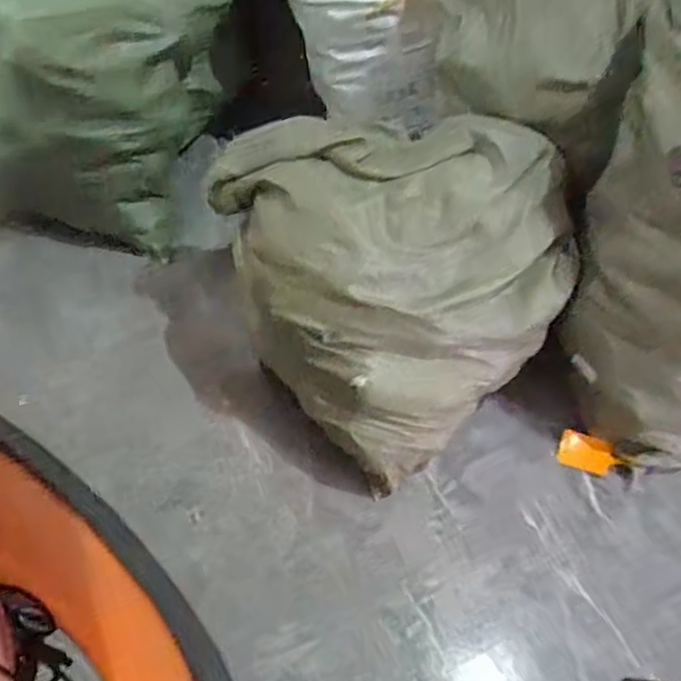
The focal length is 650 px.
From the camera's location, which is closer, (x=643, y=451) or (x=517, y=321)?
(x=517, y=321)

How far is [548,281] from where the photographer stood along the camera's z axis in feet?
3.75

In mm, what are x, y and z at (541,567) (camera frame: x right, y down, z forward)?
(365, 412, 1174)

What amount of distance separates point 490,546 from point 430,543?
0.11 meters

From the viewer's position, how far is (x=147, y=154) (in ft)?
4.69

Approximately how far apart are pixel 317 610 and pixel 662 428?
72.9 centimetres

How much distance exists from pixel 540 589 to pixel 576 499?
7.50 inches

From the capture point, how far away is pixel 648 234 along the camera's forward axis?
1.11m

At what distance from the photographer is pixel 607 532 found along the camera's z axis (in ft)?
3.94

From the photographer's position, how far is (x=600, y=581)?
1180 millimetres

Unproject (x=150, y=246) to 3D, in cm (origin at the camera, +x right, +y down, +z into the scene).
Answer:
(-43.6, -21.5, 148.7)

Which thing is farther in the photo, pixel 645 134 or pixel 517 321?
pixel 517 321

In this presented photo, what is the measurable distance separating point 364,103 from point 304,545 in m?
0.97

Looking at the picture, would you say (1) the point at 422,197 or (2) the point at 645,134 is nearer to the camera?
(2) the point at 645,134

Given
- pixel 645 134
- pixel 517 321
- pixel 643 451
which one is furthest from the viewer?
pixel 643 451

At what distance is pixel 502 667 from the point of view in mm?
1072

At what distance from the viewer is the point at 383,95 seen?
1.48 m

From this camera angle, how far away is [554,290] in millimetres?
1157

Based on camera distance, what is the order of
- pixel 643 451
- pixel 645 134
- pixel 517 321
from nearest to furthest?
pixel 645 134 → pixel 517 321 → pixel 643 451

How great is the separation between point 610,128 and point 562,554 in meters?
0.76

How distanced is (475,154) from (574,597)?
2.598 ft

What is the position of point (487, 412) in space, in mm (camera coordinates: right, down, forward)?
(283, 138, 1247)

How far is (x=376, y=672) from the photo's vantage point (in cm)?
106.8
